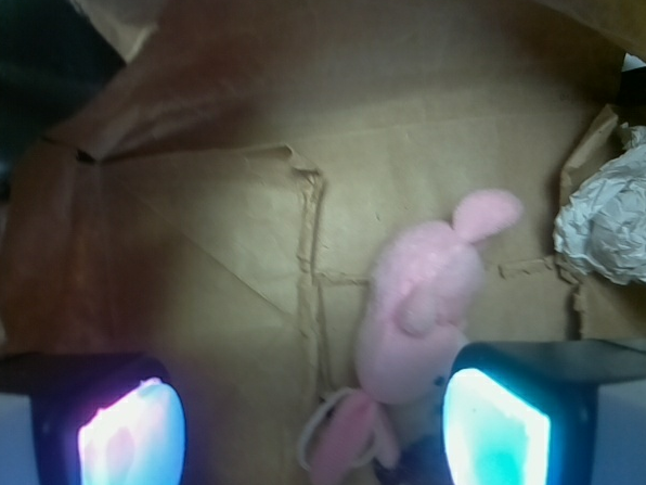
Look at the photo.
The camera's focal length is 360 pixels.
What's the z-distance of the bag seen at x=211, y=235 from the camera? Give it in centimeters. Roughly is fine.
14

How much distance lies between the pink bunny seen at x=423, y=311 and the crumpled white paper ball seen at x=616, y=219, point to point? Give it in centimeters. Roughly is fine.
8

From the camera's point of view, is the crumpled white paper ball seen at x=616, y=219 or the point at x=469, y=157 farther away?
point at x=469, y=157

What's the depth to the point at x=238, y=113? Give it in centimeters. Roughly is fine.
15

What is the Euclidean distance between the bag seen at x=211, y=235 and the point at x=533, y=286? Give it in centimeters. Roughly is fine.
14

Work out whether the pink bunny seen at x=423, y=311 or the point at x=190, y=190 is the more distant one.
point at x=190, y=190

depth of the point at x=478, y=247
Give it in centimeters. Roughly is fine.
12

Give me the depth of the point at x=533, y=286. Give it in centimeters. Roughly is fine.
15

